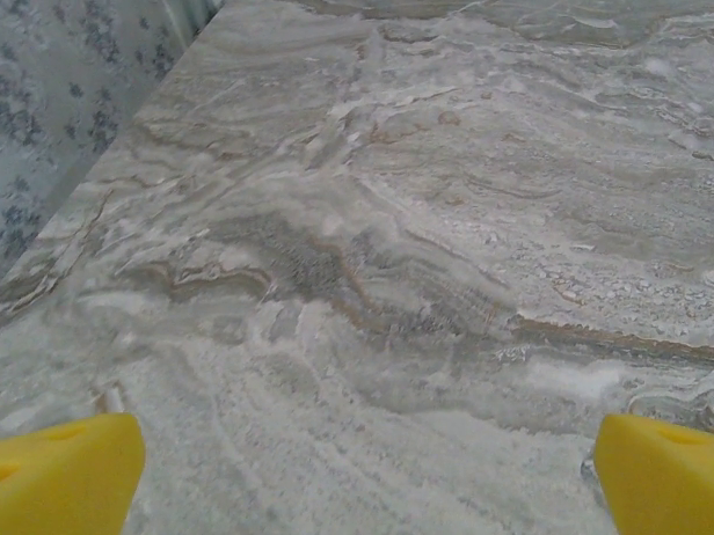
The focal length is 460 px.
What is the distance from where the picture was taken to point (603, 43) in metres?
0.315

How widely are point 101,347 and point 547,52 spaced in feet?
1.095

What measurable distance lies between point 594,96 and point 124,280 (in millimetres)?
296

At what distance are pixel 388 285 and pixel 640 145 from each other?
0.164 metres

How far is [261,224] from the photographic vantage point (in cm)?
25.1

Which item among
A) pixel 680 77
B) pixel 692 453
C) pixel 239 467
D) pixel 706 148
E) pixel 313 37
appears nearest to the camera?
pixel 692 453

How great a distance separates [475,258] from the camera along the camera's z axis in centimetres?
21.6

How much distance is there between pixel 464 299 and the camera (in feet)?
0.665

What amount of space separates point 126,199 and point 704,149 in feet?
1.087

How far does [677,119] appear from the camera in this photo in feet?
0.840

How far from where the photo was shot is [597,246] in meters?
0.211

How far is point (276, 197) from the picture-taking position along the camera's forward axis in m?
0.263

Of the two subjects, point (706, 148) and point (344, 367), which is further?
point (706, 148)

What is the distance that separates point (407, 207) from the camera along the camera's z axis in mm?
243

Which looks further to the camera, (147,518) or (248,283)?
(248,283)

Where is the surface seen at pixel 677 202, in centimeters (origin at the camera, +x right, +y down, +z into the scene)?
(15.8, -3.2, 22.0)

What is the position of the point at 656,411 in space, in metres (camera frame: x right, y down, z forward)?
(0.109, 0.052, 0.162)

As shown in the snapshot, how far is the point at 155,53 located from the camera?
17.63 inches

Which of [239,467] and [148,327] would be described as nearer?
[239,467]

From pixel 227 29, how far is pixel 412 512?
1.389 feet

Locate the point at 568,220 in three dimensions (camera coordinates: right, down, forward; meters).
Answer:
(0.104, -0.023, 0.222)

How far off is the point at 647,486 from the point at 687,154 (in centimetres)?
22.8

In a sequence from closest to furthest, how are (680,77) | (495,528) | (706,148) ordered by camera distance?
(495,528), (706,148), (680,77)
